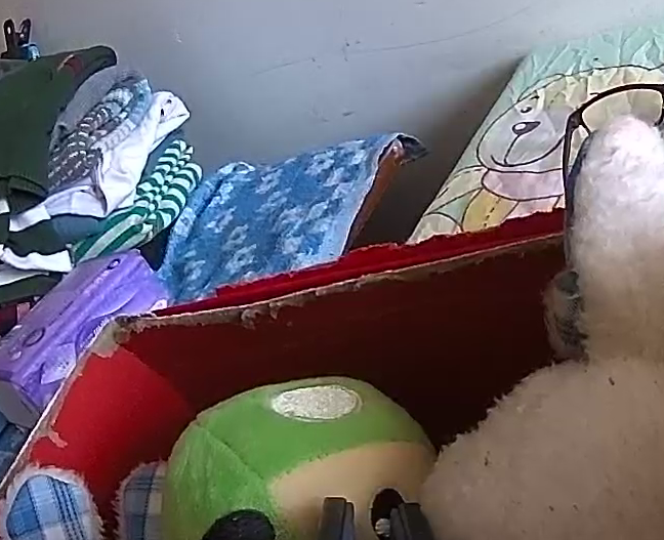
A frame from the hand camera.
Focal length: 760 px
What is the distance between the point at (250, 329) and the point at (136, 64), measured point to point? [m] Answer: ~0.694 m.
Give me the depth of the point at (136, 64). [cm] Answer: ~84.5 cm.
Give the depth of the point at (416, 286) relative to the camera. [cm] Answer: ~19.5 cm.
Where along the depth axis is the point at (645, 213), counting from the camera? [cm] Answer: ~14.0 cm.
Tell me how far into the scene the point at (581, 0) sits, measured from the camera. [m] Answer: ~0.555 m.
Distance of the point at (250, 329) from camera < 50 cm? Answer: Yes.
